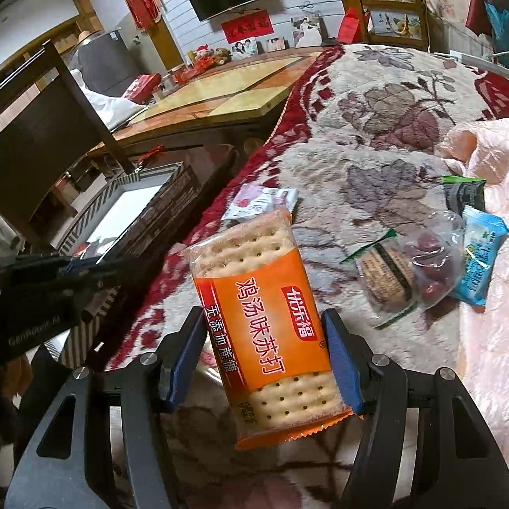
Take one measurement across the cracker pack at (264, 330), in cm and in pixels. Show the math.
Actual size: about 5.2 cm
Edges: (213, 347), (318, 314)
Size in the image = sqrt((318 - 213)^2 + (347 - 314)^2) = 110 px
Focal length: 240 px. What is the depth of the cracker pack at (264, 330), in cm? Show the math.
Distance from the camera = focal length * actual size / size in the image = 240 * 5.2 / 110 = 11.3 cm
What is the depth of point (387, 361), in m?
0.074
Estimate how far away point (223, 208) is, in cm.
31.8
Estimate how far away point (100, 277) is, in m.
0.129
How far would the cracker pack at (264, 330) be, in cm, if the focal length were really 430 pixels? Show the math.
Distance from the camera = focal length * actual size / size in the image = 430 * 5.2 / 110 = 20.3 cm
